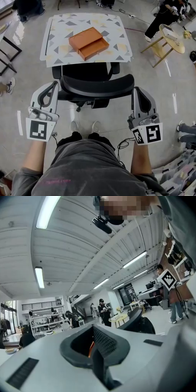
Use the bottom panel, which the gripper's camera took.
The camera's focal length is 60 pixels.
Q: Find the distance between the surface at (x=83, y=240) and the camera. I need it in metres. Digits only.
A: 1.19
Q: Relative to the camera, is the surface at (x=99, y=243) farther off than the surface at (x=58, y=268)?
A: no
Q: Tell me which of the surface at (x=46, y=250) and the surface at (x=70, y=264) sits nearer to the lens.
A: surface at (x=46, y=250)
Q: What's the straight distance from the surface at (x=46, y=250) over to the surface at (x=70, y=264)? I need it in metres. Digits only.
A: 0.91
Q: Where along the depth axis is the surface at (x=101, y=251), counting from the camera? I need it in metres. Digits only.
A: 1.63
